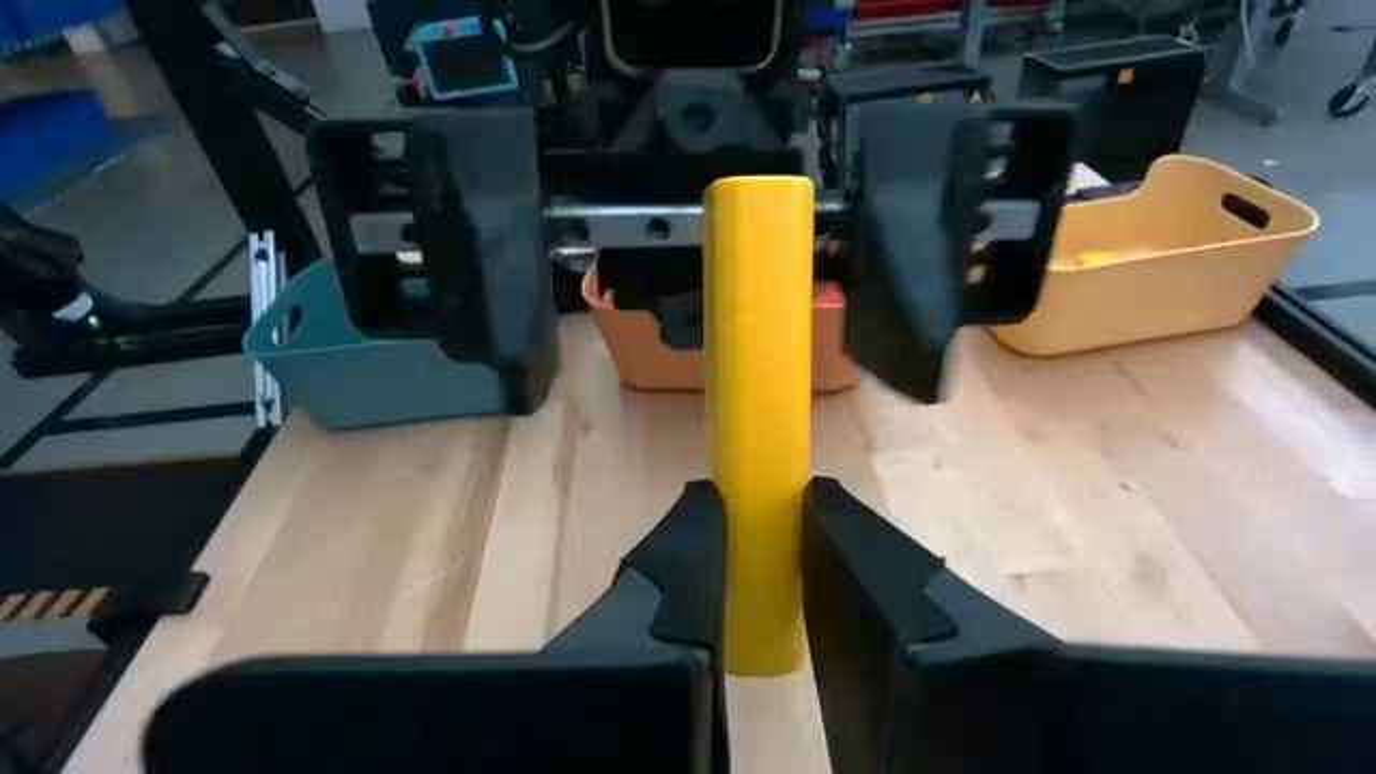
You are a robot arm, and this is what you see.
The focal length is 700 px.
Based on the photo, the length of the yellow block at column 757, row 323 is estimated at 0.073 metres.
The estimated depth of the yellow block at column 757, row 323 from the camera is 0.100 metres.
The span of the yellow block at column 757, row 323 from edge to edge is 0.014 metres.
